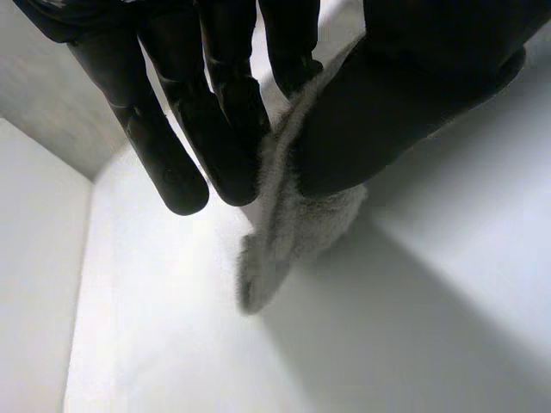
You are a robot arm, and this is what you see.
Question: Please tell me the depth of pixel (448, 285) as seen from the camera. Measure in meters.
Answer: 0.178 m

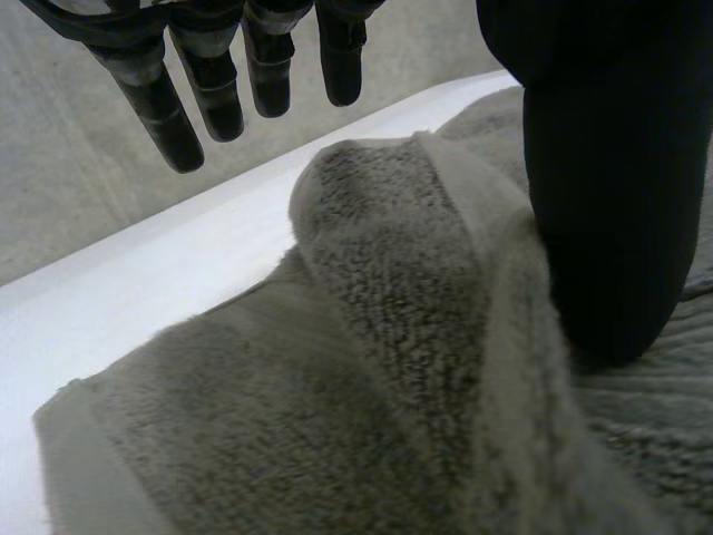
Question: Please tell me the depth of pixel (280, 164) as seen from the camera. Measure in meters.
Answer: 0.654 m

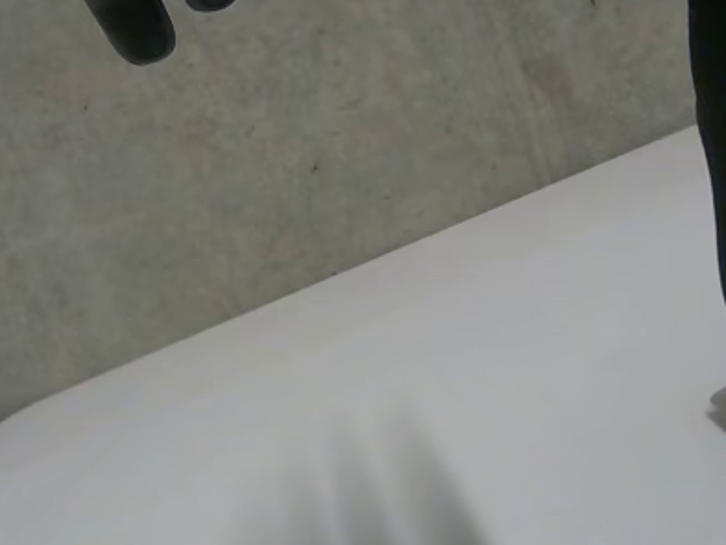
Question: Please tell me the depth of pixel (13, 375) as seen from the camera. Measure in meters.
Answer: 0.673 m

